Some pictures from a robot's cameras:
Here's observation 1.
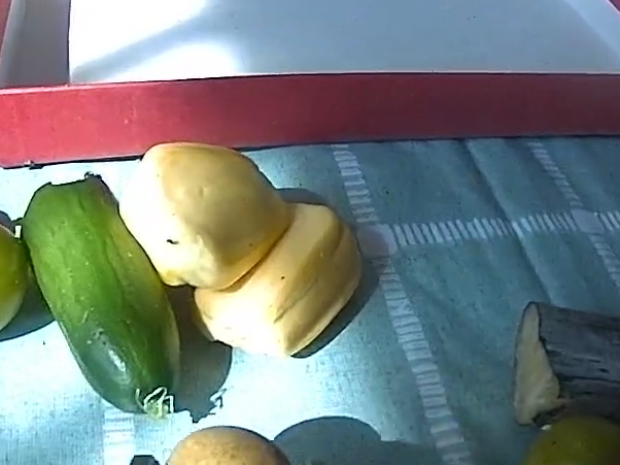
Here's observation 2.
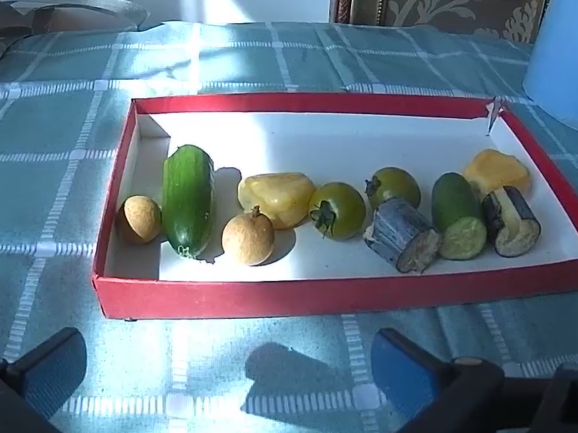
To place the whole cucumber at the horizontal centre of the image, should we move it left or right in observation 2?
right
